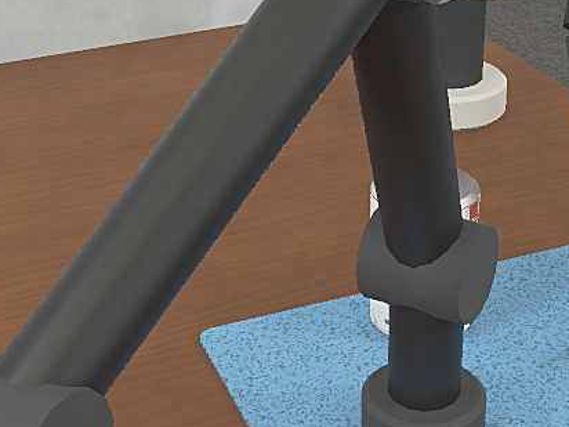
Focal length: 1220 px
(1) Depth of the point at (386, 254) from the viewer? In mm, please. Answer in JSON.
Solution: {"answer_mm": 684}
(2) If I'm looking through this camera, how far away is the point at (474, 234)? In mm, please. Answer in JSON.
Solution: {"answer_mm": 672}
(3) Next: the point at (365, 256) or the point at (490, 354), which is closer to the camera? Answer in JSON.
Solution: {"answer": "point at (365, 256)"}
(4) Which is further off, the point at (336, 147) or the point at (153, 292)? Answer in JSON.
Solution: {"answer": "point at (336, 147)"}
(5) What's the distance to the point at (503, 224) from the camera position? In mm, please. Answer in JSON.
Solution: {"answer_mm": 1003}
